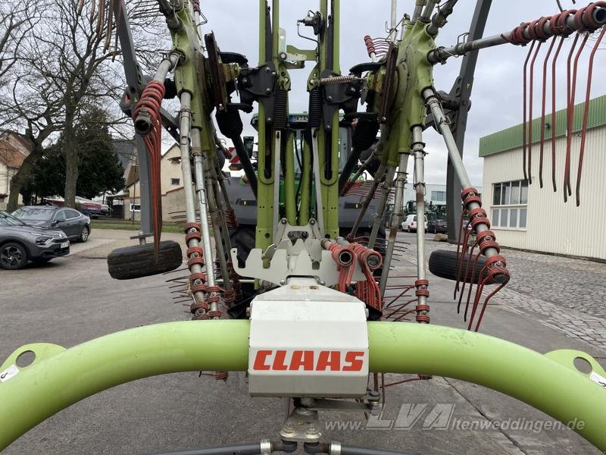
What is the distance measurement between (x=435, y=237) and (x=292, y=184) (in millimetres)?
18216

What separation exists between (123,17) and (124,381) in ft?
7.15

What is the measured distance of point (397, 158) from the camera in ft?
10.0

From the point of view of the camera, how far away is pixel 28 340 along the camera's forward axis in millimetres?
4961

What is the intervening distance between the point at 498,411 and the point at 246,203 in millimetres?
2981

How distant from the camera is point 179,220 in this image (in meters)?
3.51

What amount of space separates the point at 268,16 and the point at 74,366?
2.89 metres

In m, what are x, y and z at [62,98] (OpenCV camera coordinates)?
(-11.80, -6.30, 22.41)

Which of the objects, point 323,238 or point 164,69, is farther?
point 323,238

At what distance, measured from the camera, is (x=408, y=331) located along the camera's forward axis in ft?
4.13

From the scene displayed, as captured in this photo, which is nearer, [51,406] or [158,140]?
[51,406]

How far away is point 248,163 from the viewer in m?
3.86

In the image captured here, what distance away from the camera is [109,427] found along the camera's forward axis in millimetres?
3074

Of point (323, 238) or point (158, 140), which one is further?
point (323, 238)

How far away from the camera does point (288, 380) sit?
3.83 ft

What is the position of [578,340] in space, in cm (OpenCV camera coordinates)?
(333, 136, 553)

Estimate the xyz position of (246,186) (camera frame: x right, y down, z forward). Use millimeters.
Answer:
(-653, -469, 5285)

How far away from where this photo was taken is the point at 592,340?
216 inches

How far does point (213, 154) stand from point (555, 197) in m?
17.1

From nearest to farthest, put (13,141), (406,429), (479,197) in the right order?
1. (479,197)
2. (406,429)
3. (13,141)

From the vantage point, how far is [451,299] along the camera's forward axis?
25.9 feet

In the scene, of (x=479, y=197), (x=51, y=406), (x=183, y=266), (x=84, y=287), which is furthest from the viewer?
(x=183, y=266)

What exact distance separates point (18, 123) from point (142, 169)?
25105 mm
